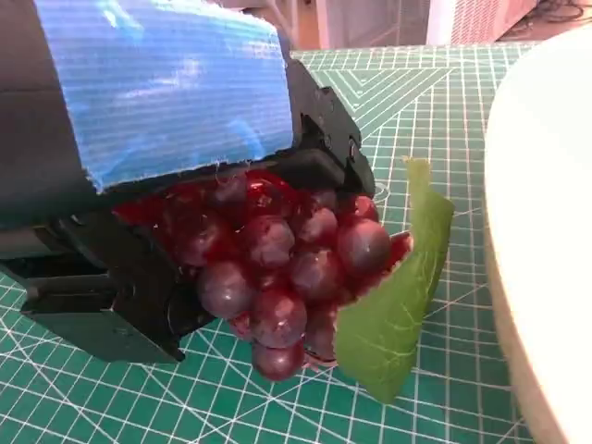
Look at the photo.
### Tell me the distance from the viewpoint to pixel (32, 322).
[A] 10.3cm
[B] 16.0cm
B

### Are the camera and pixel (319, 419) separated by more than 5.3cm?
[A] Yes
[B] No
A

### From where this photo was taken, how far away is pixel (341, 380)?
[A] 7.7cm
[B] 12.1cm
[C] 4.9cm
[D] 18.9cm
B

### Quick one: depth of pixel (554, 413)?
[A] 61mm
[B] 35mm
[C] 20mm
A

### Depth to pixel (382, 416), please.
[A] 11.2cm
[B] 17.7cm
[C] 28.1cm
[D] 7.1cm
A

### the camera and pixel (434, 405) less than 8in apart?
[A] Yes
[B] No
A

